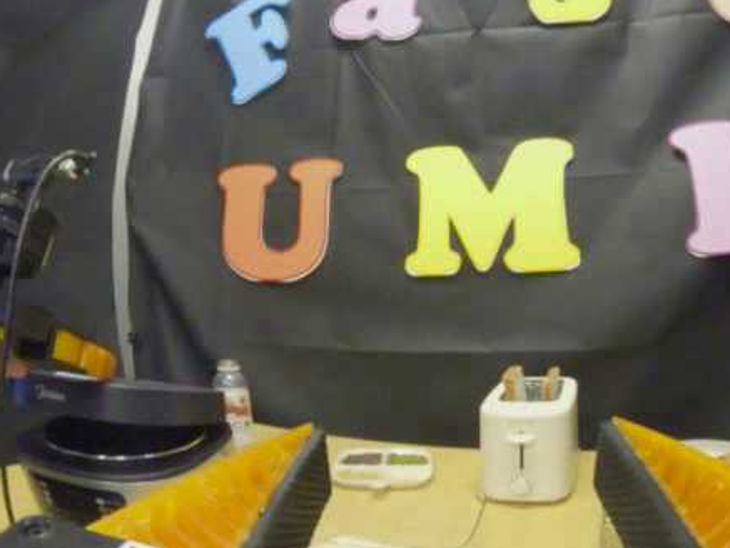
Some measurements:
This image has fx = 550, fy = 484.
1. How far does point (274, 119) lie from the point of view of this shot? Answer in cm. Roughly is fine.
119
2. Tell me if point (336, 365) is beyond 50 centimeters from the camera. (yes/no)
yes
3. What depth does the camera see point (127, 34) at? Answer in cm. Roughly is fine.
117
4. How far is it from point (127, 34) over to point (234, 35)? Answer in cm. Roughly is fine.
30
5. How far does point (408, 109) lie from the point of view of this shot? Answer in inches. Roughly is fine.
44
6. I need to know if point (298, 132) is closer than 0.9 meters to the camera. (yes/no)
no
